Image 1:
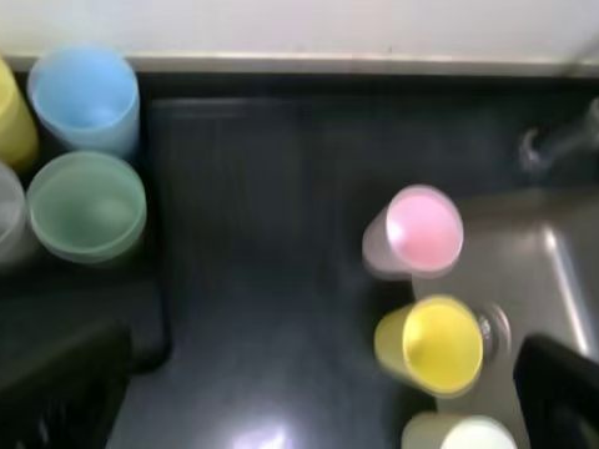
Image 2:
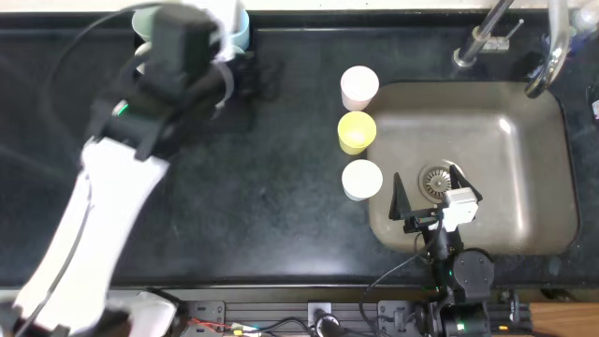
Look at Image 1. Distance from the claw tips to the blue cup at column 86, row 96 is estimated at 0.321 m.
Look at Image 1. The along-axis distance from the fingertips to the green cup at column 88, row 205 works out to 0.215 m.
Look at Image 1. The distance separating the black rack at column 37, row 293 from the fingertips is 0.325 m.
